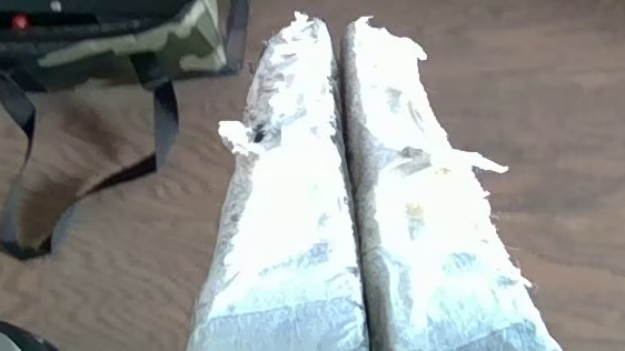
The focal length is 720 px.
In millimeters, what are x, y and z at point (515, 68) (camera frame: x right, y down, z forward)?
(216, -116, 773)

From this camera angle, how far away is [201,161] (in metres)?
0.759

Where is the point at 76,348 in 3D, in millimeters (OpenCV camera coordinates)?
(-229, 165, 706)

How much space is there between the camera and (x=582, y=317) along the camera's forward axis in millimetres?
696

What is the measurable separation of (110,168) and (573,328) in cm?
48.1

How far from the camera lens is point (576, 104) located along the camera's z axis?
758 millimetres

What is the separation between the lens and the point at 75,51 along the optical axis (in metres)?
0.650

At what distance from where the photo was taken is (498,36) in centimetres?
78.6

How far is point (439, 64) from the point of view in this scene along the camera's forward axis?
0.776m

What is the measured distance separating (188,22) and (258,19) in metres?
0.183

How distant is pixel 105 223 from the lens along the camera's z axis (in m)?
0.744

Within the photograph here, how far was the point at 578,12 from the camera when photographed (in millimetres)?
790

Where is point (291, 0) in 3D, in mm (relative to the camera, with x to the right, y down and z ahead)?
(-24, -200, 808)

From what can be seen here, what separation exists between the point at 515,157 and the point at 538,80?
0.093 m

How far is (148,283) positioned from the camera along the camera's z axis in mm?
724
